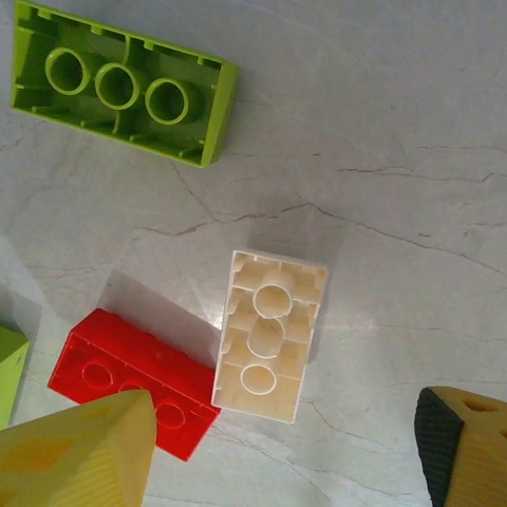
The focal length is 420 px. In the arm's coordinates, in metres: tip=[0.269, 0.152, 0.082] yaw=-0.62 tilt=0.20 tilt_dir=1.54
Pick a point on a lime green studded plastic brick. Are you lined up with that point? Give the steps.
Lime green studded plastic brick: at (113, 83)
Going straight down, the gripper lands at: (301, 312)
Gap right in the picture ≈ -0.058 m
Gap up in the picture ≈ 0.076 m
Picture right, in the arm's axes = (cos(yaw), sin(yaw)) = (cos(-0.62), sin(-0.62)) = (0.814, -0.581)
Picture up, in the arm's axes = (-sin(yaw), cos(yaw)) = (0.581, 0.814)
Move = gap right × picture right + gap up × picture up = -0.058 × (0.814, -0.581) + 0.076 × (0.581, 0.814) = (-0.003, 0.096) m
Goal = tip + move = (0.269, 0.152) + (-0.003, 0.096) = (0.266, 0.248) m
Length of the move = √((-0.003)² + 0.096²) = 0.096 m
Lined up (within 0.02 m)? 0.096 ≥ 0.02, so no
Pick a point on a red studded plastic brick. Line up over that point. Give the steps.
Red studded plastic brick: at (109, 356)
Going straight down, the gripper lands at: (301, 312)
Gap right in the picture ≈ -0.074 m
Gap up in the picture ≈ -0.022 m
Picture right, in the arm's axes = (cos(yaw), sin(yaw)) = (cos(-0.62), sin(-0.62)) = (0.814, -0.581)
Picture up, in the arm's axes = (-sin(yaw), cos(yaw)) = (0.581, 0.814)
Move = gap right × picture right + gap up × picture up = -0.074 × (0.814, -0.581) + (-0.022) × (0.581, 0.814) = (-0.073, 0.025) m
Goal = tip + move = (0.269, 0.152) + (-0.073, 0.025) = (0.196, 0.177) m
Length of the move = √((-0.073)² + 0.025²) = 0.077 m
Lined up already (within 0.02 m)? 0.077 ≥ 0.02, so no
